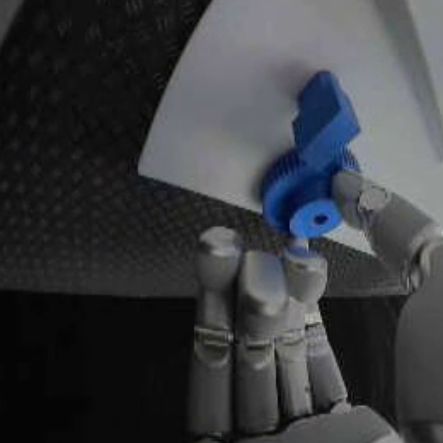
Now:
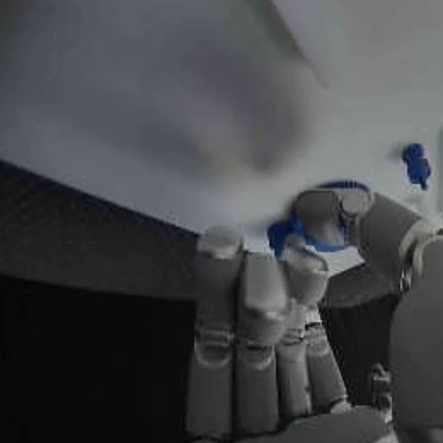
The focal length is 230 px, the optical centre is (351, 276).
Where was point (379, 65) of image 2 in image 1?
out of view
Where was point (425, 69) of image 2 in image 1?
out of view
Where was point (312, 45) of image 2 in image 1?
out of view
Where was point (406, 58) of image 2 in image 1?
out of view
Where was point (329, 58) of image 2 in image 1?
out of view
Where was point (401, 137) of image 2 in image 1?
out of view
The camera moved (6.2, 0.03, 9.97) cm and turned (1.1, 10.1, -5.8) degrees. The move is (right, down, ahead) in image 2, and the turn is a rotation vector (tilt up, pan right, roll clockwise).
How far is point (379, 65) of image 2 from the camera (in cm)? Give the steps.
In image 1: out of view, so can't triangulate
Estimated depth: about 7.2 cm
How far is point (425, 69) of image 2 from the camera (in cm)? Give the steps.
In image 1: out of view, so can't triangulate
Estimated depth: about 7.7 cm
